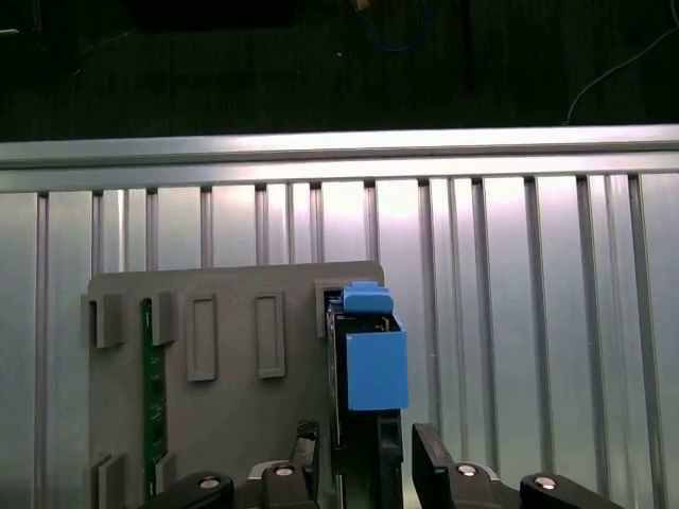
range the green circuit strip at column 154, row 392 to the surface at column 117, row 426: 1.7 in
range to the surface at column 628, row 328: 12.0 in
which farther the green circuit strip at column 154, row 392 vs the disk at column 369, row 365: the green circuit strip
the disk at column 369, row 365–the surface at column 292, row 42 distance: 47.0 in
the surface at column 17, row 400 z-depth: 11.4 in
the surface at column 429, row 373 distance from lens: 11.8 in
